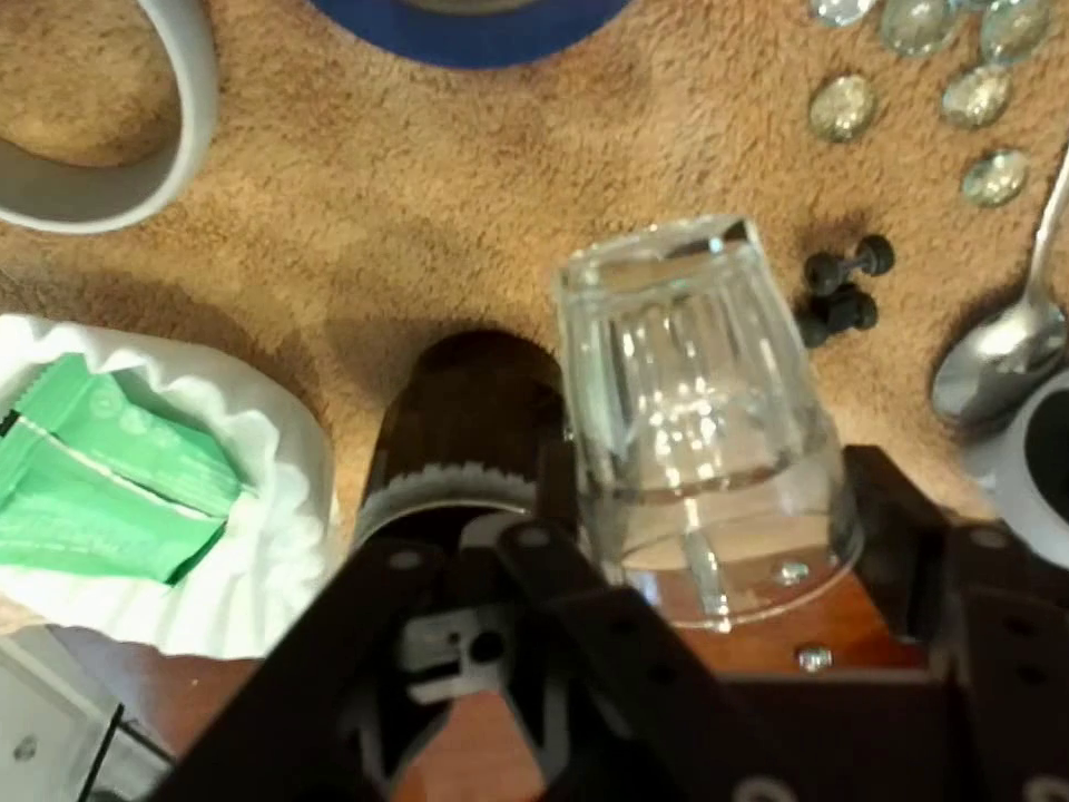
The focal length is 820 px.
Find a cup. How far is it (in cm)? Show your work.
Pixel: (710, 486)
Edge pixels: (630, 235), (753, 619)
Size in the image = √((753 − 630)² + (619 − 235)²) = 403 px
Real size ≈ 7.2 cm
Depth = focal length × real size ÷ size in the image = 820 × 7.2 ÷ 403 = 14.7 cm
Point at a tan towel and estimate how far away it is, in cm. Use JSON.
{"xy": [409, 182], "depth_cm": 24.7}
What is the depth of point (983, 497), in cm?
33.4
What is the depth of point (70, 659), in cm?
179.0
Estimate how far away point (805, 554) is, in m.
0.142
